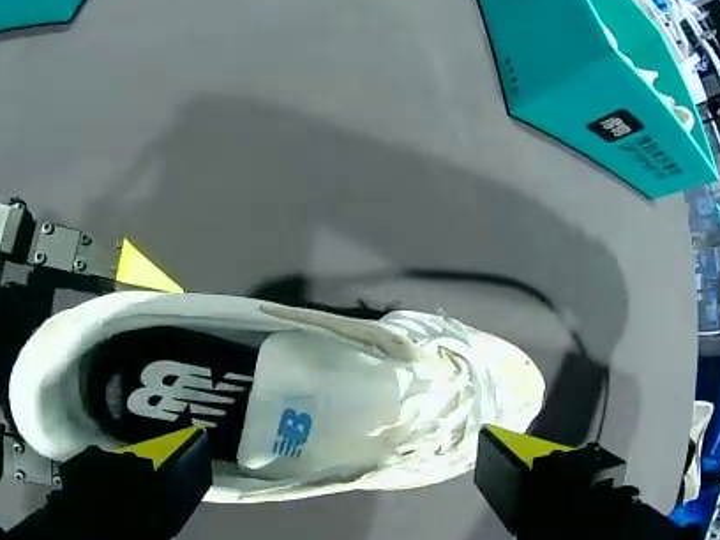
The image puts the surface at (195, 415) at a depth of 0.153 metres.
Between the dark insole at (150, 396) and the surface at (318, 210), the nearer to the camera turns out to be the dark insole at (150, 396).
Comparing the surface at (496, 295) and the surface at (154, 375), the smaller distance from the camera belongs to the surface at (154, 375).
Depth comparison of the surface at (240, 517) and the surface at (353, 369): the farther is the surface at (240, 517).
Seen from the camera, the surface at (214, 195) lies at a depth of 0.215 metres.
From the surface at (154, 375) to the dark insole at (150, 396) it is 0.010 metres.
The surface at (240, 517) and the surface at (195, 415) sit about 0.091 metres from each other.
